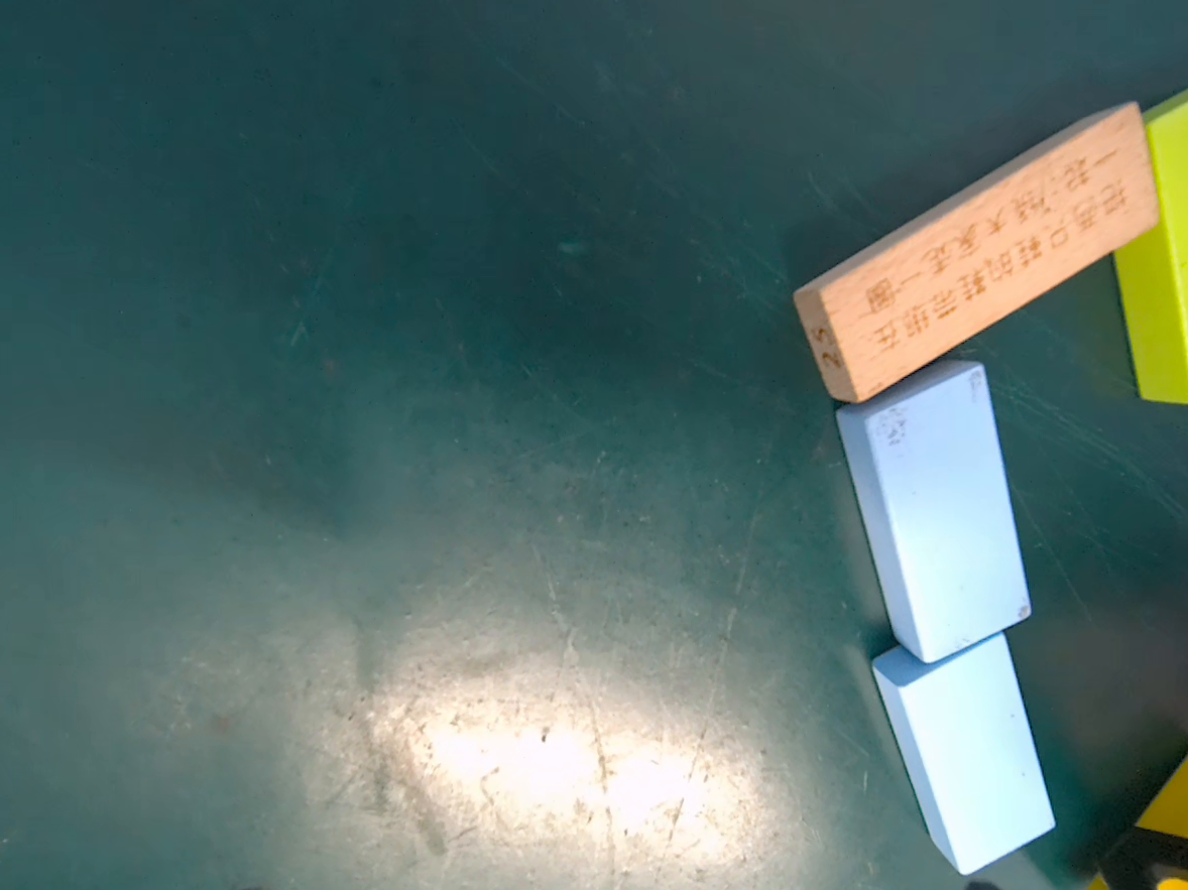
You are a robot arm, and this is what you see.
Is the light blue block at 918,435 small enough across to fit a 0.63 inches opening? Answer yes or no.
No

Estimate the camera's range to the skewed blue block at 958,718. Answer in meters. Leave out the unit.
0.17

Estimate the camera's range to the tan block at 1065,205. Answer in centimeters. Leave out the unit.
14

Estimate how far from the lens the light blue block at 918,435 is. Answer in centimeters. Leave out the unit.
15

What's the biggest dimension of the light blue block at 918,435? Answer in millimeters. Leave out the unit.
63

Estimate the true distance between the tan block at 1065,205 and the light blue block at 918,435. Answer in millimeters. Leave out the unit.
53

